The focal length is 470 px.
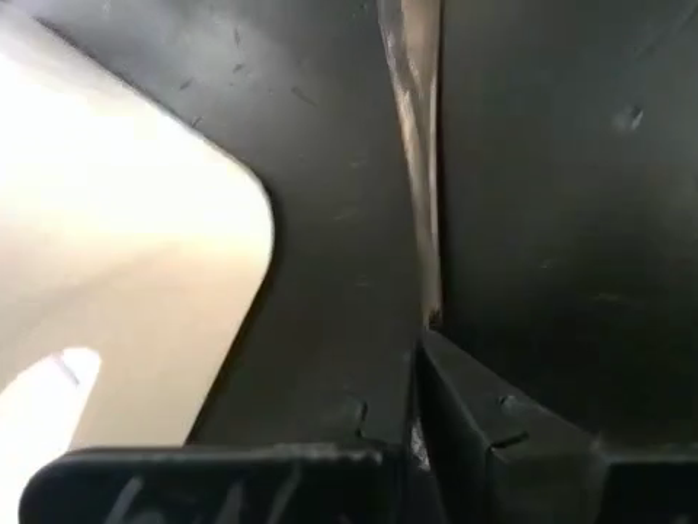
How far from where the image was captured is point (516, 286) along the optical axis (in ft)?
0.321

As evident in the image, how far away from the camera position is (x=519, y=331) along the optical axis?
0.099 meters

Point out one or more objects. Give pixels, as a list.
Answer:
- white bin [61,277]

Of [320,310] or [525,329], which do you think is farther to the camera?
[320,310]

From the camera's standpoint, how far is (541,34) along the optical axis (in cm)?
9.8

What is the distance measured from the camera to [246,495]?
3.5 centimetres

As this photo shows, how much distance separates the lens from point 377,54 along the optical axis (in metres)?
0.115

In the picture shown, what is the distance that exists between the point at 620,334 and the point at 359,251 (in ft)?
0.198

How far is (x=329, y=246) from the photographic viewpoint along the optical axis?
0.122 metres

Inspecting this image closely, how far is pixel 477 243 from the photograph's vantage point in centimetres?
10.2

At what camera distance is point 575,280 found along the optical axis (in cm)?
9.3

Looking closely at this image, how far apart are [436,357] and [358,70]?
7.4cm

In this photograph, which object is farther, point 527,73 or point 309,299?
point 309,299

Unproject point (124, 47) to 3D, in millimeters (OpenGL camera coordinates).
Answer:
(-75, 72, -162)

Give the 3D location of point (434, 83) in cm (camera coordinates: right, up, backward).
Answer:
(2.0, 4.1, -10.8)

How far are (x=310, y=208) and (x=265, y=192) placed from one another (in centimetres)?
1.5

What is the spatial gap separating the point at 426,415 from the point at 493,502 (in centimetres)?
3.4

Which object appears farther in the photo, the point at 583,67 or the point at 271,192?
the point at 271,192
